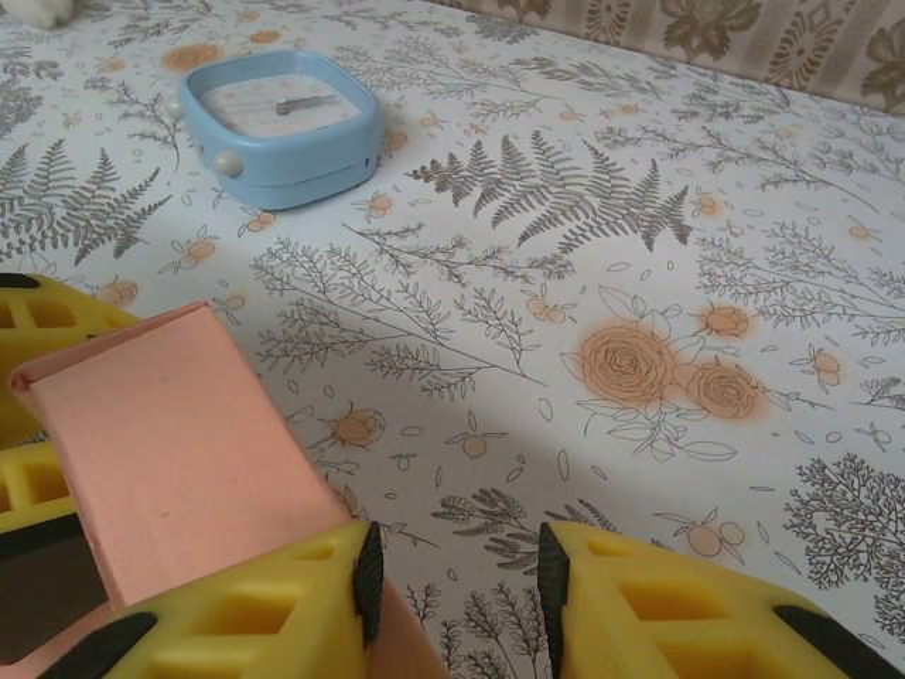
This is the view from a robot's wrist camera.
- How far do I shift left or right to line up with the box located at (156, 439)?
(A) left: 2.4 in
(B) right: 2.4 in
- (A) left: 2.4 in
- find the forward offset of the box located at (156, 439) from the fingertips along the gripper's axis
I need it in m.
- 0.020 m
